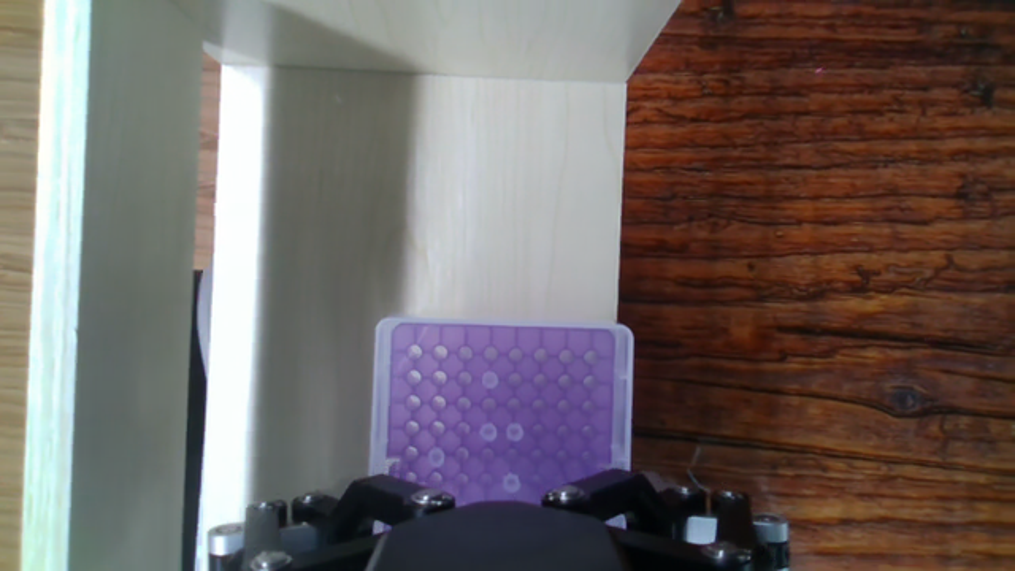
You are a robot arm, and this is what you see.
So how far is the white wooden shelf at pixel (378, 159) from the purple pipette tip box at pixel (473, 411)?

Roughly 11.6 centimetres in a straight line.

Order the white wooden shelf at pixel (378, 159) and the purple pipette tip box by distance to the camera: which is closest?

It looks like the purple pipette tip box is nearer.

